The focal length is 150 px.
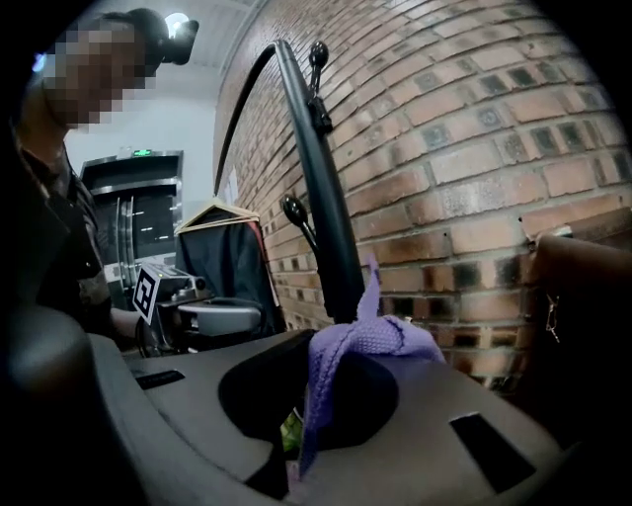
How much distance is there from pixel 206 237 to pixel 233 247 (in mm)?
156

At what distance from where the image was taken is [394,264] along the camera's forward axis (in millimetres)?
287

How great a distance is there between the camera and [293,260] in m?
0.568

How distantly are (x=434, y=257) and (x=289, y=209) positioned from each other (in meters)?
0.261

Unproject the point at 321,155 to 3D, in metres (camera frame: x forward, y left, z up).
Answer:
(0.094, -0.004, 0.068)

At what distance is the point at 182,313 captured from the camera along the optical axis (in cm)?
13.1

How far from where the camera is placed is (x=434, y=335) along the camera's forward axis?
0.236 metres

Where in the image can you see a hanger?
(218,203)

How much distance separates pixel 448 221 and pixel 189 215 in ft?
5.851

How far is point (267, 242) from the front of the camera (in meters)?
0.724

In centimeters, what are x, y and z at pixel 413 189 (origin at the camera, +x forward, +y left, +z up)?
(23.6, -17.9, 11.7)

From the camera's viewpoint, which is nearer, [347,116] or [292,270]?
[347,116]

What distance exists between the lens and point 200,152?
1.967 meters

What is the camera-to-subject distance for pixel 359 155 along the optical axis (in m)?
0.299

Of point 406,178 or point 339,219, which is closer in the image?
point 339,219

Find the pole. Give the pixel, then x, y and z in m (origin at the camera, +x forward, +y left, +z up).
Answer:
[321,197], at (0.094, -0.003, 0.036)

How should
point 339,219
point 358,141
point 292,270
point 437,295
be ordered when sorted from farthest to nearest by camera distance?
point 292,270
point 358,141
point 437,295
point 339,219

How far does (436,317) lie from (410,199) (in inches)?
9.25

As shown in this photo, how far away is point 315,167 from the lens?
0.311 ft

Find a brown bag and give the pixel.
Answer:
(582, 295)
